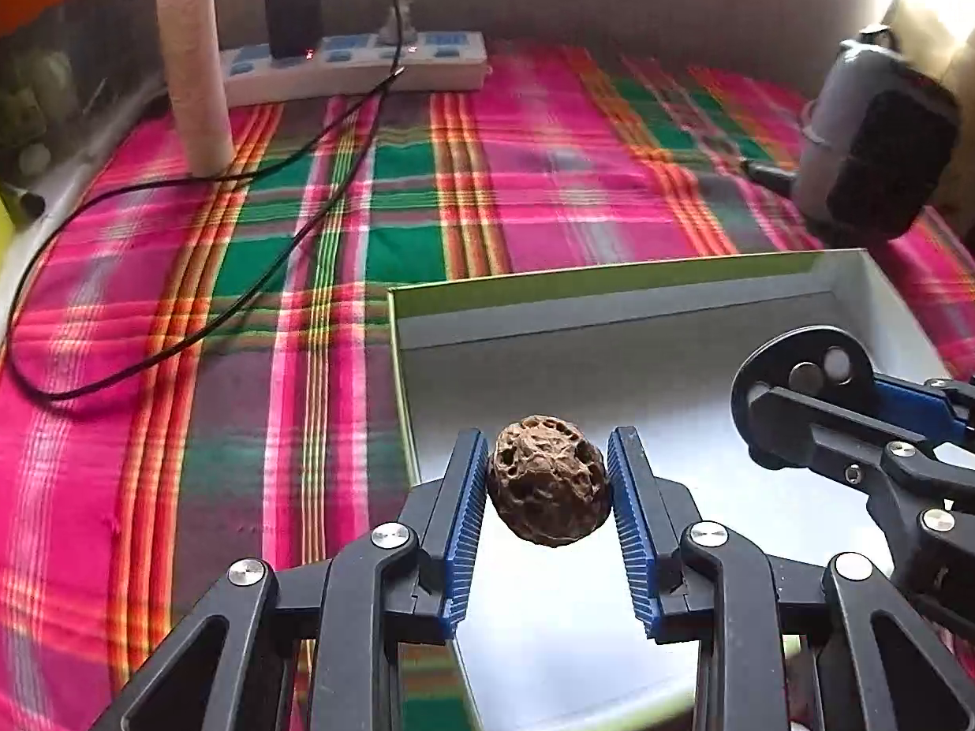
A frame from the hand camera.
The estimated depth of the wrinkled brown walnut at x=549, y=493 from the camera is 10.2 centimeters.
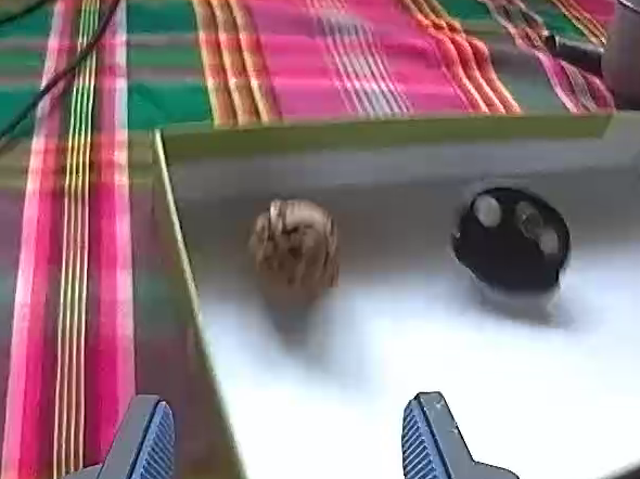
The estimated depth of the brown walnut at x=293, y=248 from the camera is 20.4 centimeters.
